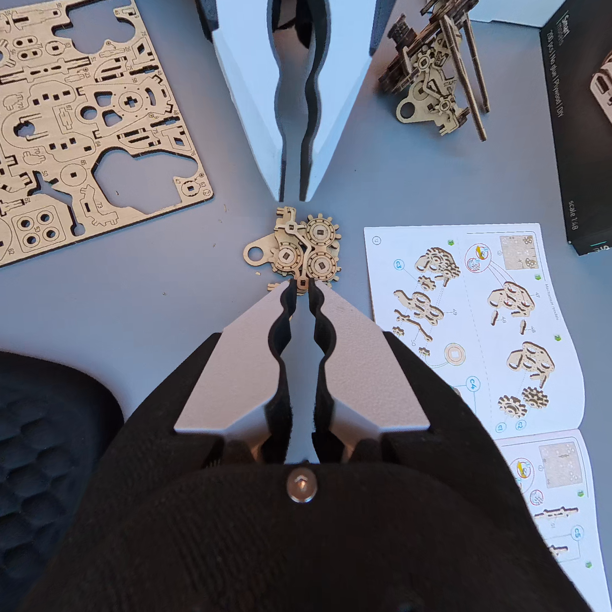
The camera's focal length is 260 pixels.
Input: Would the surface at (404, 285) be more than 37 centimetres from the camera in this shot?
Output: No.
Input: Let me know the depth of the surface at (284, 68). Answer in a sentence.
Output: From the viewpoint of this photo, the surface at (284, 68) is 19.0 centimetres away.
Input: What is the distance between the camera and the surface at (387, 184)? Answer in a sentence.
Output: The distance from the camera to the surface at (387, 184) comes out to 18.9 centimetres.
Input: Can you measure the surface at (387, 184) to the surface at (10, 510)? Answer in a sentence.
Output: distance from the surface at (387, 184) to the surface at (10, 510) is roughly 28.6 centimetres
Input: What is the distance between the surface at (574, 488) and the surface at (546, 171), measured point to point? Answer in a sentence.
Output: The direct distance between the surface at (574, 488) and the surface at (546, 171) works out to 23.4 centimetres.
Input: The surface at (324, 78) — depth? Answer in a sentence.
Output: The z-distance from the camera to the surface at (324, 78) is 10.9 centimetres.
